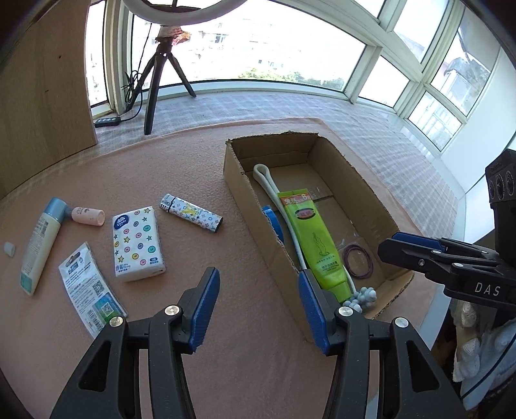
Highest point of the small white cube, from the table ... 29 mm
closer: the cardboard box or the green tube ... The green tube
